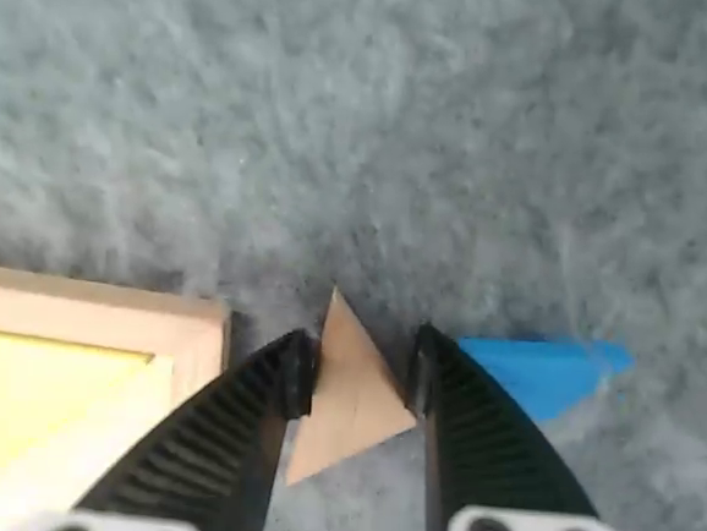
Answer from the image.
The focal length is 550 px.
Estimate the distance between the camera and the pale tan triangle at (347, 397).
around 12.3 centimeters
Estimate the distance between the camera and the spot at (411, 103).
around 10.2 centimeters
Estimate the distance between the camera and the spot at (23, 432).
around 12.4 centimeters
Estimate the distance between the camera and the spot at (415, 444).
around 13.0 centimeters
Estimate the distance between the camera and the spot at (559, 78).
around 10.0 centimeters
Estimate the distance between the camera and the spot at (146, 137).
around 10.4 centimeters
